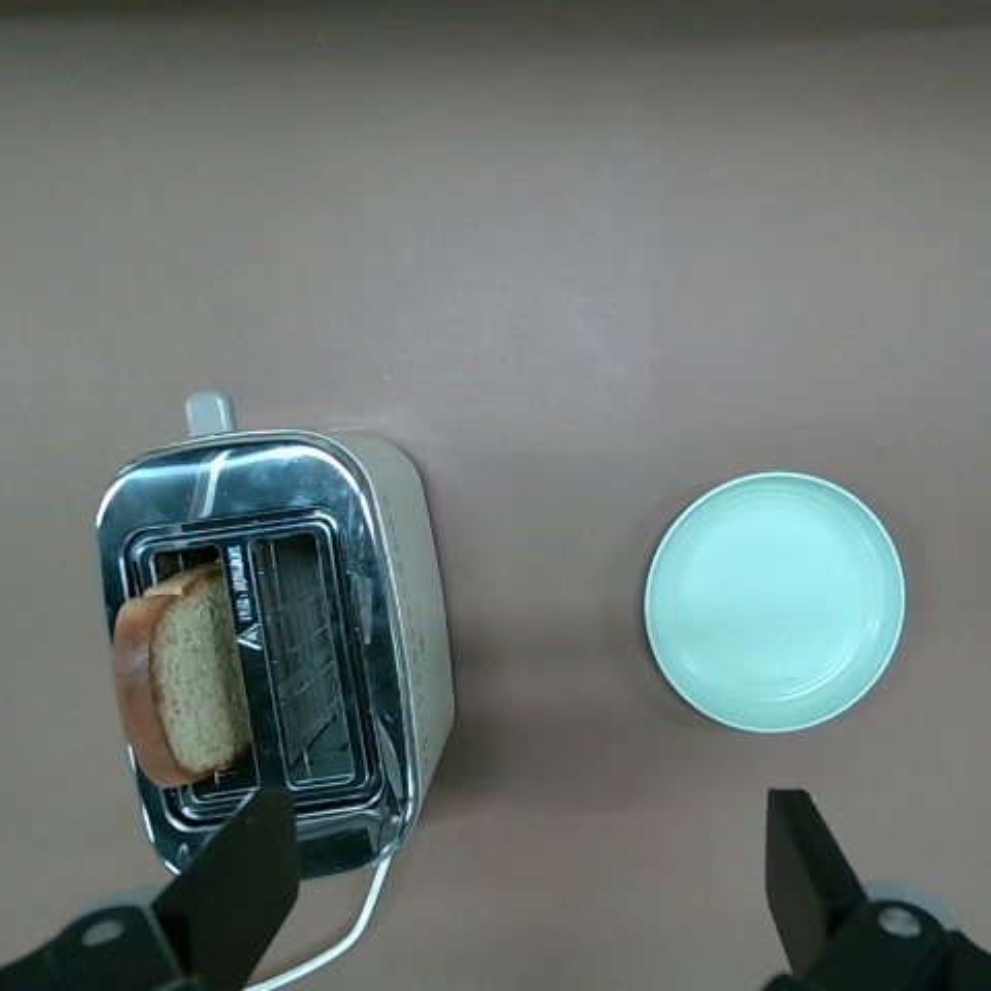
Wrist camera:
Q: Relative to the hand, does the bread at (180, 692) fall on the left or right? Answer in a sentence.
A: With respect to the fingers, the bread at (180, 692) is located on the left.
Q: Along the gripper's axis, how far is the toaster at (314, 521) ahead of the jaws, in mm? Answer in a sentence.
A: The fingertips would draw even with the toaster at (314, 521) after a forward move of 262 mm.
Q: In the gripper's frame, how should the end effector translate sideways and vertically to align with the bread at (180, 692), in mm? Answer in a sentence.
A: The alignment correction needed for the bread at (180, 692) in the gripper frame is 193 mm to the left and 53 mm down.
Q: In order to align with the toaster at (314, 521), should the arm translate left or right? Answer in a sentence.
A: Horizontally, the toaster at (314, 521) is offset from the gripper to the left.
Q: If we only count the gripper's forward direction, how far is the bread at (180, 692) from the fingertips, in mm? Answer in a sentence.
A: In the gripper's forward direction, the gap from the tips to the bread at (180, 692) measures 231 mm.
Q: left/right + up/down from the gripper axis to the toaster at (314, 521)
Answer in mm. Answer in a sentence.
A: In the gripper's own frame, pointing the fingers straight at the toaster at (314, 521) calls for a shift of 133 mm to the left and 30 mm up.
